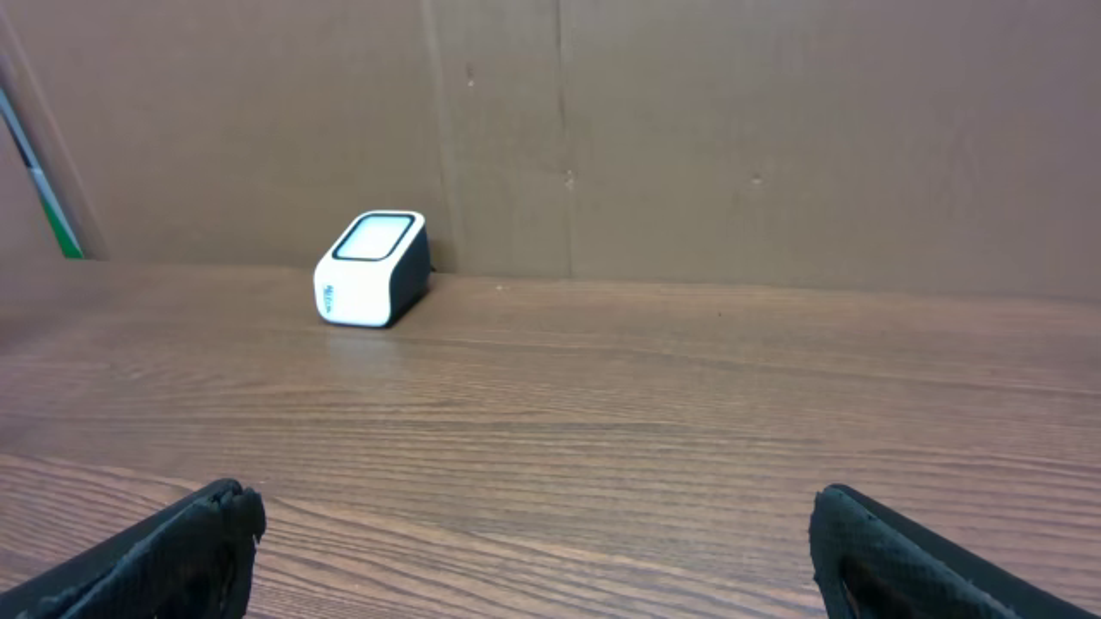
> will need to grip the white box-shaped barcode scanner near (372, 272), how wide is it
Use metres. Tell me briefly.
The estimated width of the white box-shaped barcode scanner near (372, 272) is 0.121m.
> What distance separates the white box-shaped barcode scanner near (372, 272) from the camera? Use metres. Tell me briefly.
In this image, the depth of the white box-shaped barcode scanner near (372, 272) is roughly 0.553m.
